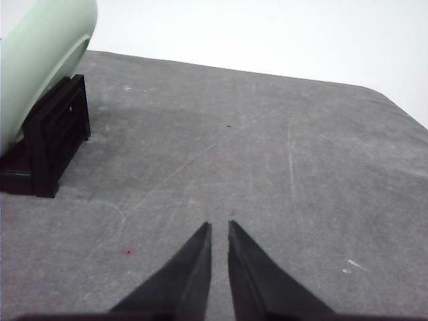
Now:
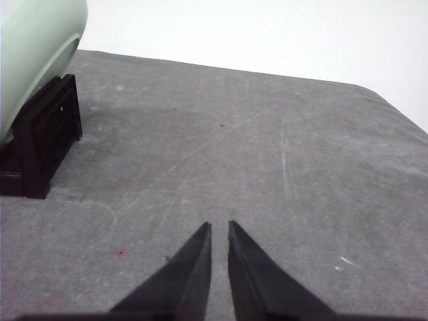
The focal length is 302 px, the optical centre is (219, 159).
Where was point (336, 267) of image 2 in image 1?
[344, 270]
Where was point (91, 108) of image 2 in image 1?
[100, 108]
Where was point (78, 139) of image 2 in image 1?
[87, 139]
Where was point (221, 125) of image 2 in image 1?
[228, 126]
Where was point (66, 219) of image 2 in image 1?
[75, 218]
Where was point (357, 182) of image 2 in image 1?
[365, 184]
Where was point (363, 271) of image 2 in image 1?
[371, 275]
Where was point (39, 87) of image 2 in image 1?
[50, 88]
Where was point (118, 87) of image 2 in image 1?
[125, 88]
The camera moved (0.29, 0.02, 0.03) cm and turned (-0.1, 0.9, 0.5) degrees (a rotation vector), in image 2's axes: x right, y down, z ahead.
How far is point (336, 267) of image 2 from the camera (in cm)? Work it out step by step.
Same point in image 1: (344, 270)
Lens distortion: small
With the camera's turn undone = (344, 270) rotated by (0.1, -0.9, -0.5) degrees = (339, 268)
Disparity in x = 339 − 336 = 3 px, too small to triangulate
Depth ≈ 26.4 cm
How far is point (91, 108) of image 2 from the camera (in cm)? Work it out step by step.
Same point in image 1: (100, 108)
Lens distortion: small
With the camera's turn undone = (100, 108) rotated by (0.1, -0.9, -0.5) degrees = (94, 108)
Disparity in x = 94 − 91 = 3 px, too small to triangulate
Depth ≈ 44.3 cm
